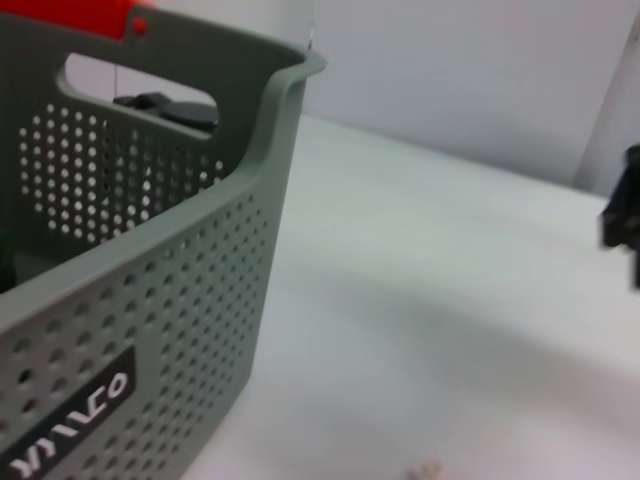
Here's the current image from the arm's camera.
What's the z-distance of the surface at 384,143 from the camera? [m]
I'd estimate 0.814 meters.
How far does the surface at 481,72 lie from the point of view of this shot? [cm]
I'd estimate 78.0 centimeters.
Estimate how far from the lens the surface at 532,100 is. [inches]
Depth: 30.5 inches.
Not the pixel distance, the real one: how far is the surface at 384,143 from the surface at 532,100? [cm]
Estimated: 19.1 centimeters.
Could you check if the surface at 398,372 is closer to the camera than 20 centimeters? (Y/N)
N.
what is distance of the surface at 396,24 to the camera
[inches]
It's roughly 31.1 inches from the lens.
